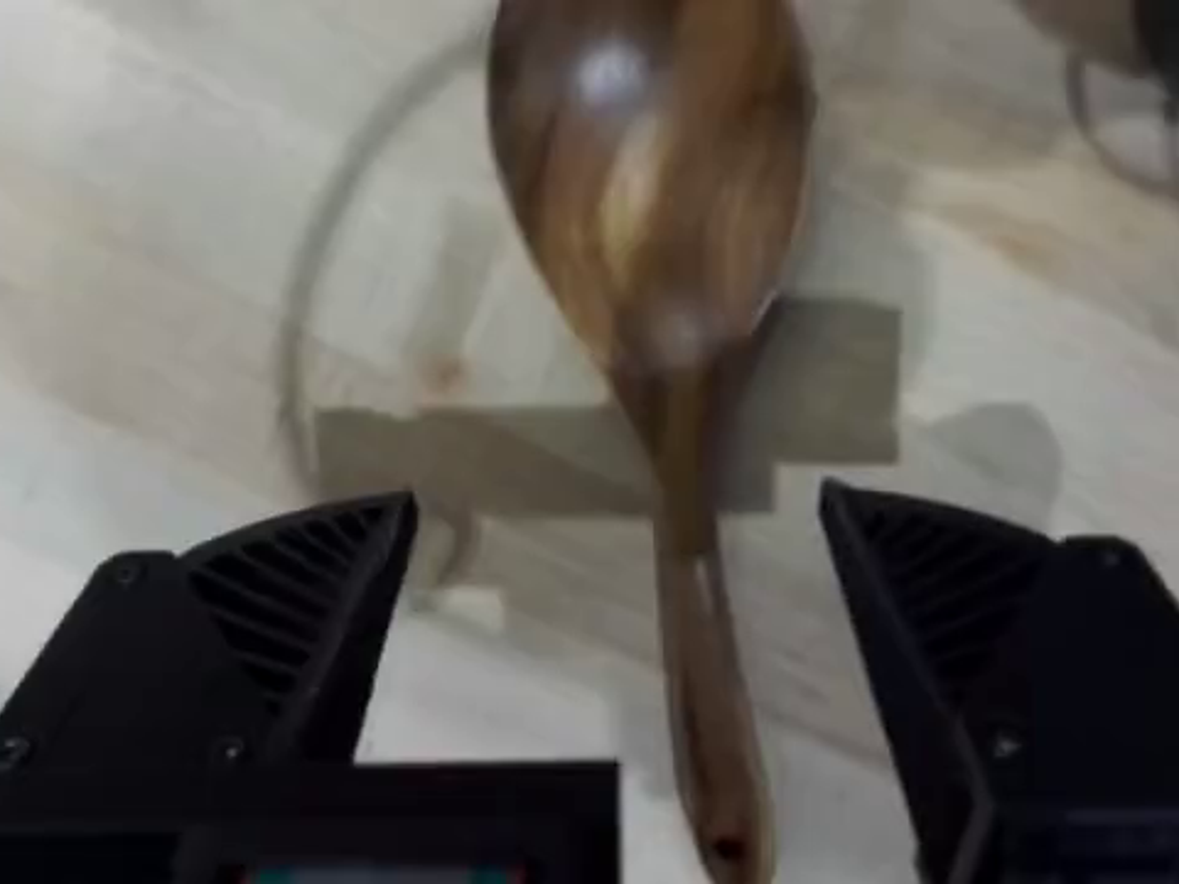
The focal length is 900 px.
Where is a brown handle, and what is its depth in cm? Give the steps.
Position in the image: (711, 728)
Endpoints: (671, 720), (748, 706)
Size in pixels = √((748 − 671)² + (720 − 706)²) = 78 px
True size ≈ 2.2 cm
Depth = focal length × true size / size in pixels = 900 × 2.2 / 78 = 25.4 cm
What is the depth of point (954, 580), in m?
0.16
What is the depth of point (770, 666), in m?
0.25
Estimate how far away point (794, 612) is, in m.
0.24
